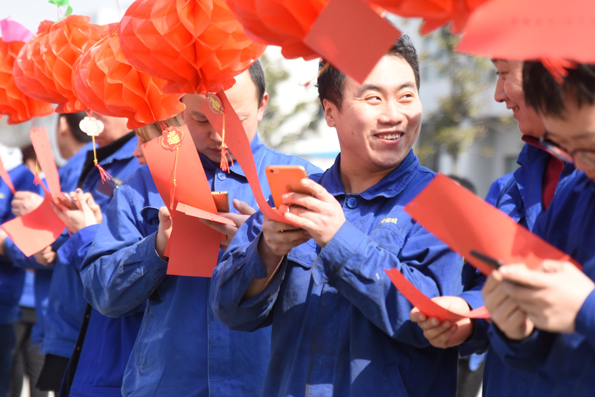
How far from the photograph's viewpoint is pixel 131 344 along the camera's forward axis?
2.72m

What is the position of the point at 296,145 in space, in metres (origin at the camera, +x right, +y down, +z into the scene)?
(-0.03, -1.01, 14.78)

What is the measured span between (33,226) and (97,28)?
0.83m

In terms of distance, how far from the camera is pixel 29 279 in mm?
4790

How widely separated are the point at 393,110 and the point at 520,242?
65 cm

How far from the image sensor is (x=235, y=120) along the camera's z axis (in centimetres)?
196

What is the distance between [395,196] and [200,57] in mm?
608

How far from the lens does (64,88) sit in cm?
260

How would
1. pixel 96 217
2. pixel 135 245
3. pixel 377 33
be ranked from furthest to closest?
pixel 96 217, pixel 135 245, pixel 377 33

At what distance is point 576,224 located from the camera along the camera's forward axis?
4.93ft

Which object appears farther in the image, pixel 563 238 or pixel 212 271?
pixel 212 271

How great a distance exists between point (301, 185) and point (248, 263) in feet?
0.82

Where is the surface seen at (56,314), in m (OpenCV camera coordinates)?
(-1.03, 0.50, 3.31)

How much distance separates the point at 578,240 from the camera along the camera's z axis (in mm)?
1480

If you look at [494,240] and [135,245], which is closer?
[494,240]

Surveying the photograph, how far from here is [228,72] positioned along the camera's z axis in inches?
79.9

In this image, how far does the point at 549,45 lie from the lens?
114 cm

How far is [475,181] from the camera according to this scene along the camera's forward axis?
843 inches

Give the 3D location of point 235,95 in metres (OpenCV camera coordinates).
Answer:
(-0.19, -0.31, 2.38)

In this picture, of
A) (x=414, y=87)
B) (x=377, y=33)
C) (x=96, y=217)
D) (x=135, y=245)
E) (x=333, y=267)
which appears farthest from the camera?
(x=96, y=217)

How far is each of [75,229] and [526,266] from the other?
1922 millimetres

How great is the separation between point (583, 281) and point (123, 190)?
1.66 meters
